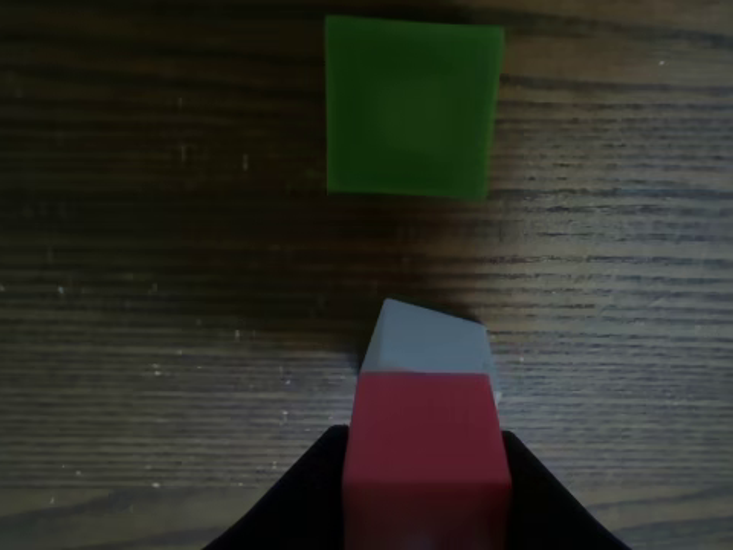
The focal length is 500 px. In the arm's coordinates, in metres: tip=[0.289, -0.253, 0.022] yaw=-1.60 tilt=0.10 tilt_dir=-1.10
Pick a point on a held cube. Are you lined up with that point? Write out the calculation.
Held cube: at (426, 433)
Going straight down, the gripper lands at: (412, 364)
Gap right in the picture ≈ 0.002 m
Gap up in the picture ≈ 0.015 m (measured in the arm's xy plane; from this camera angle, the point appears below the landing spot)
Picture right, in the arm's axes = (cos(yaw), sin(yaw)) = (cos(-1.60), sin(-1.60)) = (-0.029, -1.000)
Picture up, in the arm's axes = (-sin(yaw), cos(yaw)) = (1.000, -0.029)
Move = gap right × picture right + gap up × picture up = 0.002 × (-0.029, -1.000) + 0.015 × (1.000, -0.029) = (0.015, -0.002) m
Goal = tip + move = (0.289, -0.253) + (0.015, -0.002) = (0.304, -0.255) m
Length of the move = √(0.015² + (-0.002)²) = 0.015 m
Lined up (within 0.02 m)? 0.015 < 0.02, so yes
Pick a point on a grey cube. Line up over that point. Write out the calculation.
Grey cube: at (429, 344)
Going straight down, the gripper lands at: (412, 364)
Gap right in the picture ≈ 0.004 m
Gap up in the picture ≈ 0.013 m
Picture right, in the arm's axes = (cos(yaw), sin(yaw)) = (cos(-1.60), sin(-1.60)) = (-0.029, -1.000)
Picture up, in the arm's axes = (-sin(yaw), cos(yaw)) = (1.000, -0.029)
Move = gap right × picture right + gap up × picture up = 0.004 × (-0.029, -1.000) + 0.013 × (1.000, -0.029) = (0.013, -0.004) m
Goal = tip + move = (0.289, -0.253) + (0.013, -0.004) = (0.302, -0.257) m
Length of the move = √(0.013² + (-0.004)²) = 0.014 m
Lined up before the move (within 0.02 m)? 0.014 < 0.02, so yes
